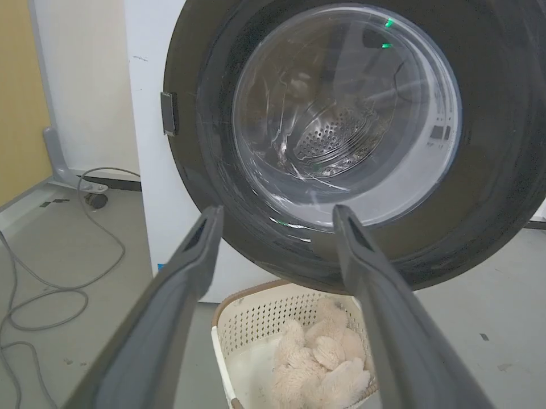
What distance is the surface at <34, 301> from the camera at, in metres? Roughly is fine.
About 0.66 m from the camera.

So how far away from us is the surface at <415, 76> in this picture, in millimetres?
Approximately 416 mm.

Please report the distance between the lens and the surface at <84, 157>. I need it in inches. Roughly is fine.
Roughly 42 in.

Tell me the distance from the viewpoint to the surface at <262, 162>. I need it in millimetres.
About 507 mm.

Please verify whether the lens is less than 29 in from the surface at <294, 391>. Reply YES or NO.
YES.

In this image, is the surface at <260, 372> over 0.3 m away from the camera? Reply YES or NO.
YES.

